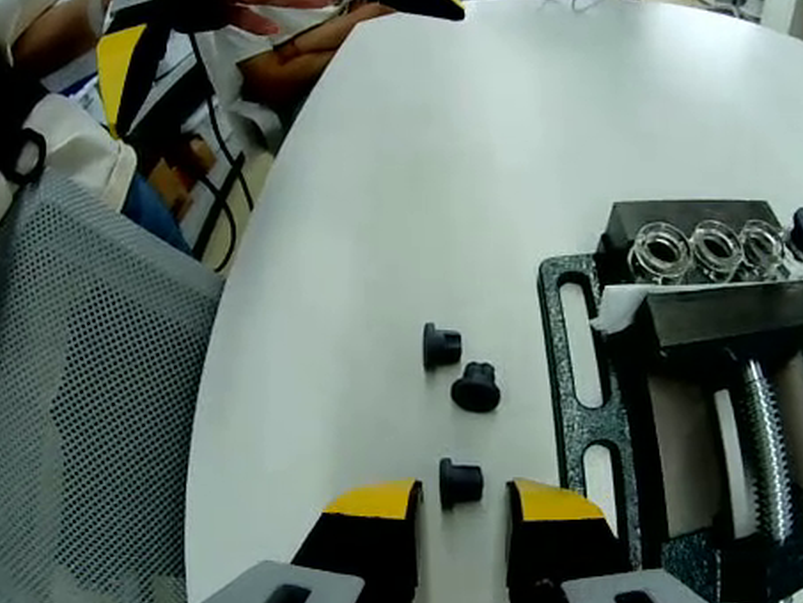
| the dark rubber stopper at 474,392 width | 0.016 m. |
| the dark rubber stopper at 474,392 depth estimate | 0.133 m. |
